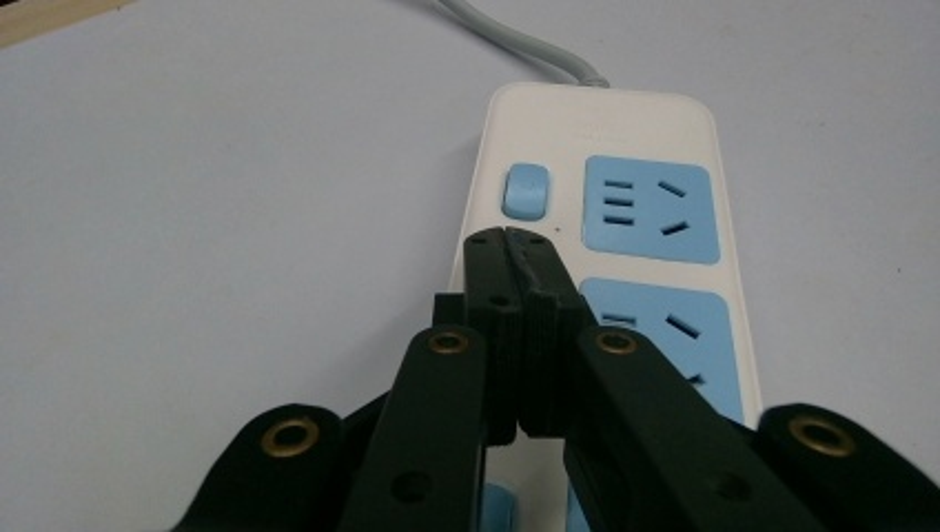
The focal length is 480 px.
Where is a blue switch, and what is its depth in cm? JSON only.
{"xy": [526, 180], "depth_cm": 13.3}
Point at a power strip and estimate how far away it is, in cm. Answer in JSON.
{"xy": [599, 174], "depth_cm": 13.7}
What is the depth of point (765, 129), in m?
0.186
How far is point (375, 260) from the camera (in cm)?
15.8
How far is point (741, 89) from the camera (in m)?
0.199
